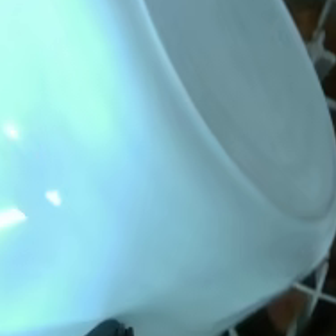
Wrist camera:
**depth from camera for the pale blue bowl @ 36,84
(A) 83mm
(B) 120mm
(C) 174mm**
(A)

**How far is the spot at pixel 14,22 from me, looking through this camera?
(A) 154mm
(B) 286mm
(C) 533mm
(D) 82mm**
(D)

**how far away is the spot at pixel 20,70 from the camera in this shot
(A) 83mm
(B) 39mm**
(A)

**The spot at pixel 95,43 and the spot at pixel 261,329: which is further from the camera?
(A) the spot at pixel 261,329
(B) the spot at pixel 95,43**
(A)

